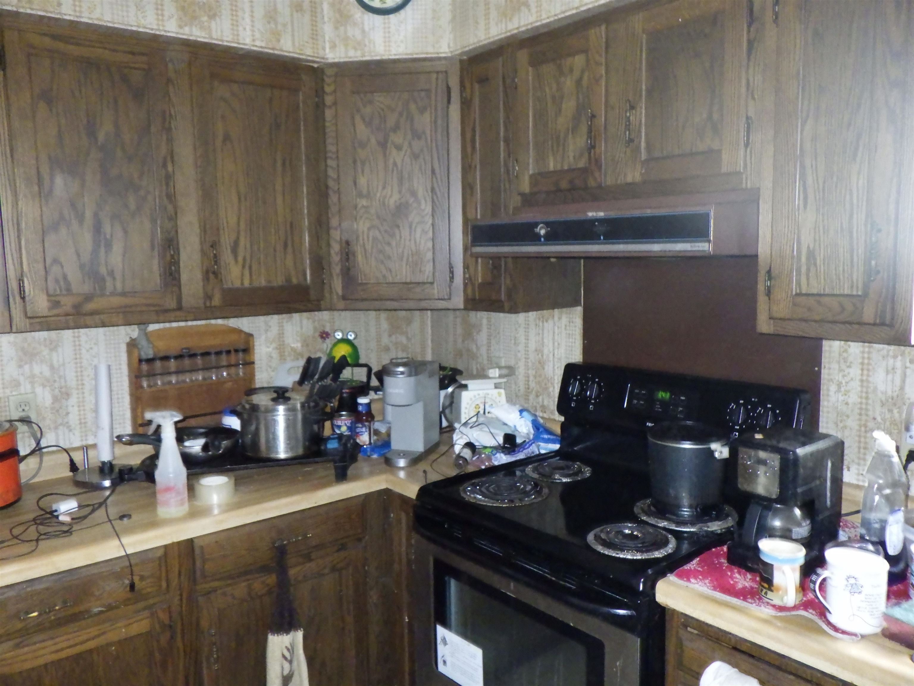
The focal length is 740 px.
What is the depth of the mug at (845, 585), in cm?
127.0
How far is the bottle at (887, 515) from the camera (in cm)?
146.9
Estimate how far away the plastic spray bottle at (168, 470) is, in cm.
187.3
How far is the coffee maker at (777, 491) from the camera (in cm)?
151.0
